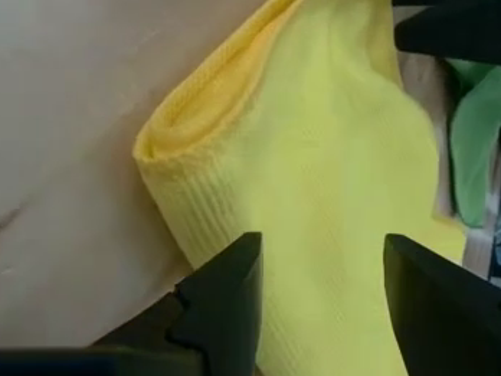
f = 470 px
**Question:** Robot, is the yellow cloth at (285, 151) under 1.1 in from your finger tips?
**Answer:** No

